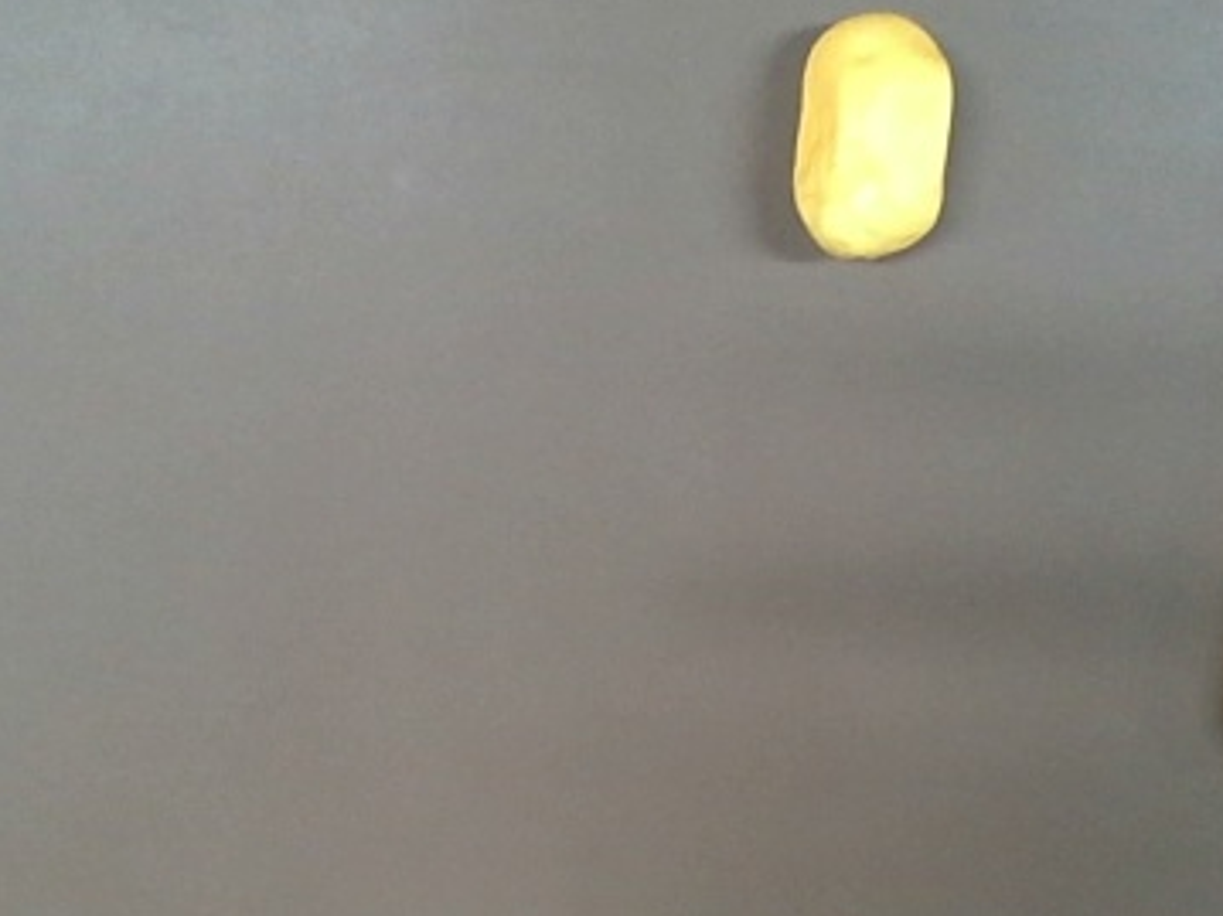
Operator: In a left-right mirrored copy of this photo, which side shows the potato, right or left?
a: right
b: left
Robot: b
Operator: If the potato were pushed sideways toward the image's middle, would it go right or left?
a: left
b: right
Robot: a
